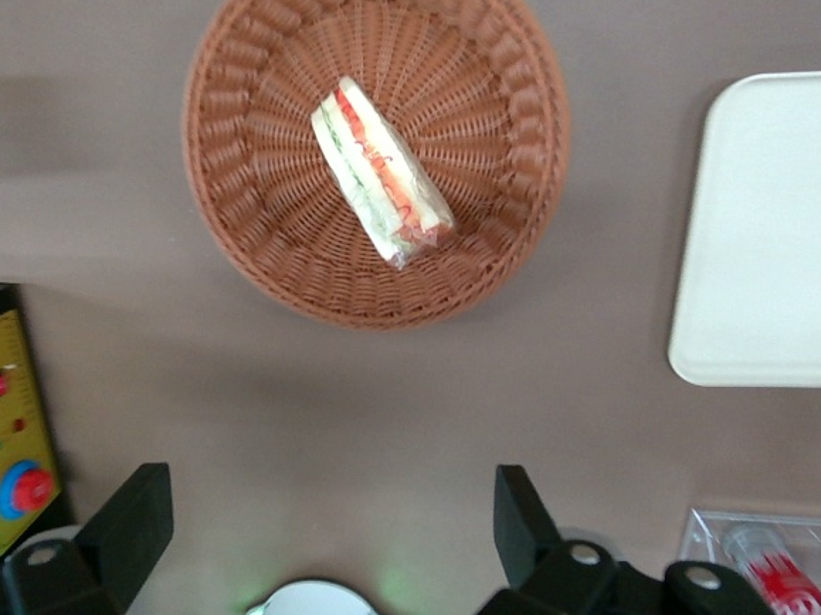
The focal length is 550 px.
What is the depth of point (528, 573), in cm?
11.6
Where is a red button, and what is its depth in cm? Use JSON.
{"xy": [33, 489], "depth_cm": 56.5}
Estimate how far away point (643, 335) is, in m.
0.502
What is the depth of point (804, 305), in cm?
47.4
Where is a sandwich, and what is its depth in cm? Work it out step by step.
Pixel: (383, 175)
Opposite edges: (342, 193), (409, 147)
Size in pixels = sqrt((409 - 342)**2 + (193 - 147)**2) = 81 px
Actual size ~ 5.8 cm
Depth = focal length * actual size / size in pixels = 550 * 5.8 / 81 = 39.4 cm
